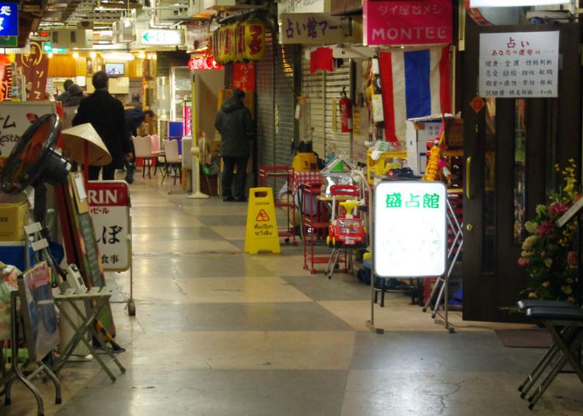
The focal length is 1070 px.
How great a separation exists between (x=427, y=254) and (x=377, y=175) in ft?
7.58

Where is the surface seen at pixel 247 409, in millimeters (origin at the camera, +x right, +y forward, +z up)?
(-268, 6527, -1229)

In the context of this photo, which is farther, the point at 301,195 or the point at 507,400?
the point at 301,195

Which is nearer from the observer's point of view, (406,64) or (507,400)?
(507,400)

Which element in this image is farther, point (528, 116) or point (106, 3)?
point (106, 3)

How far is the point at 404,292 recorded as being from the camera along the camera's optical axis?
10438 mm

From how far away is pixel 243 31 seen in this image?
18.1m

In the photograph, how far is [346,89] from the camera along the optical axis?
1445cm

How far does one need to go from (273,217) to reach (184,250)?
128cm

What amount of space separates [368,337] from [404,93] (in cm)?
376

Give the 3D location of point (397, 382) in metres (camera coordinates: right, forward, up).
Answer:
(0.71, 7.14, -1.16)

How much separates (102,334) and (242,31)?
1090 centimetres

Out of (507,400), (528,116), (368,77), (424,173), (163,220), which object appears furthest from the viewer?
(163,220)

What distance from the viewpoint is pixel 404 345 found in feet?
26.9

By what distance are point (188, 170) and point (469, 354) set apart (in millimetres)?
14411

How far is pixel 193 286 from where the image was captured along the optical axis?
1100cm

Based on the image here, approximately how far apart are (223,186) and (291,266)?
24.8 feet

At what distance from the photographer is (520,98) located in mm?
8445

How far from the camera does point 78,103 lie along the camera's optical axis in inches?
637

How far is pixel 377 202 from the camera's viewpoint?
8.59 meters

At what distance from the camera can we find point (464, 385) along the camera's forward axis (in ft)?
23.2

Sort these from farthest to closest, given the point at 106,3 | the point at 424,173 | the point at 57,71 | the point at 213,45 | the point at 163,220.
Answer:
the point at 57,71 > the point at 106,3 > the point at 213,45 > the point at 163,220 > the point at 424,173

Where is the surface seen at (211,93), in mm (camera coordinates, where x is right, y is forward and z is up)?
(-1591, 21406, 2290)
